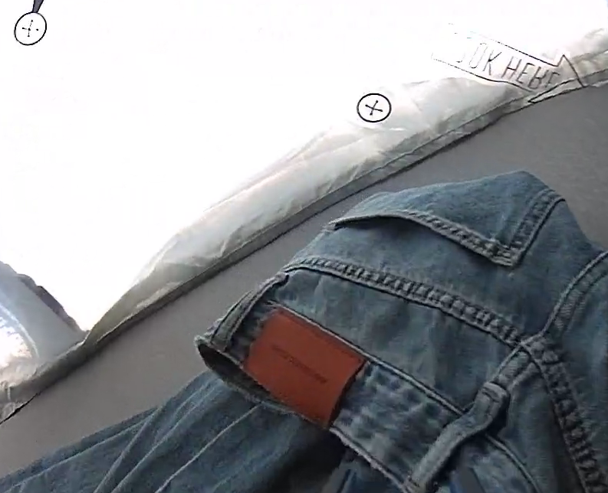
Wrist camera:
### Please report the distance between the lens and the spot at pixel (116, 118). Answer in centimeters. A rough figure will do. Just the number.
45

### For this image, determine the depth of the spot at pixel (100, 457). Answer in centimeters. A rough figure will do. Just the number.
42

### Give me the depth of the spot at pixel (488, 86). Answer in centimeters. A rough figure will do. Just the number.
48

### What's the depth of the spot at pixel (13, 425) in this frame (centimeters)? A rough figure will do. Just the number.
55

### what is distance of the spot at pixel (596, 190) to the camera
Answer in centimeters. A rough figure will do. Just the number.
35

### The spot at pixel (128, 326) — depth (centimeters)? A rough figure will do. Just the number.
54

